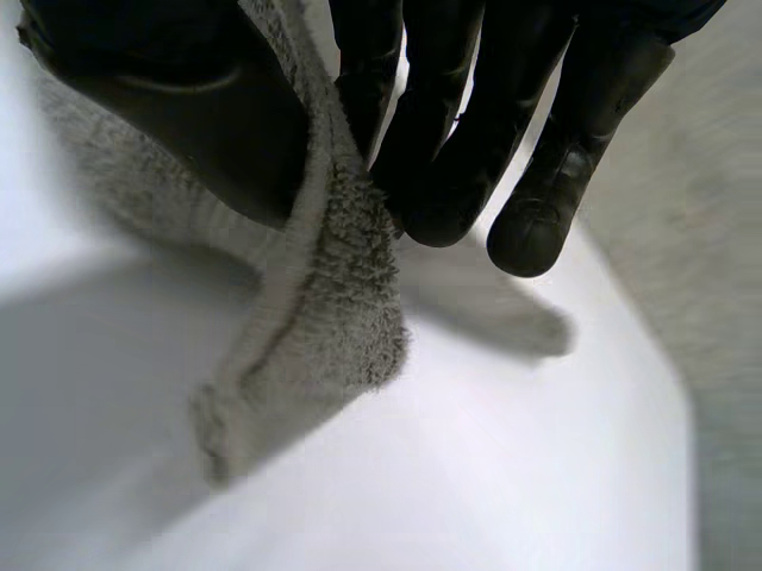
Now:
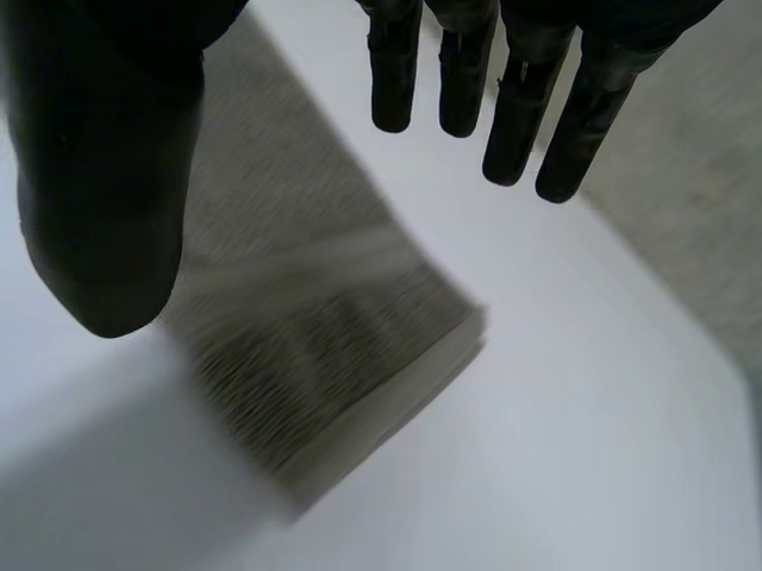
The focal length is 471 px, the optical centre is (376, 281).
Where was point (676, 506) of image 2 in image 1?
[624, 529]
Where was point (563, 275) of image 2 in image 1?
[542, 282]
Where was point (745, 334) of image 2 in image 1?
[697, 356]
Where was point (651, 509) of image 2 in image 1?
[602, 534]
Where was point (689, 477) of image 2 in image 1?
[637, 499]
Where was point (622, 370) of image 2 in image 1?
[587, 387]
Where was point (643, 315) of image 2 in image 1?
[609, 330]
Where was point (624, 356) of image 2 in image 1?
[590, 372]
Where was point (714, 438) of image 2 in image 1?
[661, 458]
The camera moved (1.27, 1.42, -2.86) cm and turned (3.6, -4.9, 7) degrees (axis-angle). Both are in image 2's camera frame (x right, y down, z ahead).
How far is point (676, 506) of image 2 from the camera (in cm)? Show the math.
In image 1: (624, 529)
Lens distortion: small
Corrected for the turn = (624, 529) rotated by (-3.6, 4.9, -7) degrees = (722, 545)
Parallax in x = 722 - 676 = 46 px
Pixels from centre = 722 - 376 = 346 px
Depth = (focal length · move right - pixels from centre · move ahead) / parallax = (471 · 1.27 - 346 · (-2.86)) / 46 = (598.17 - (-989.56)) / 46 = 1587.73 / 46 = 34.5 cm
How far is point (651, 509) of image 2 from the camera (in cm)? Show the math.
In image 1: (602, 534)
Lens distortion: small
Corrected for the turn = (602, 534) rotated by (-3.6, 4.9, -7) degrees = (698, 553)
Parallax in x = 698 - 651 = 47 px
Pixels from centre = 698 - 376 = 322 px
Depth = (focal length · move right - pixels from centre · move ahead) / parallax = (471 · 1.27 - 322 · (-2.86)) / 47 = (598.17 - (-920.92)) / 47 = 1519.09 / 47 = 32.3 cm
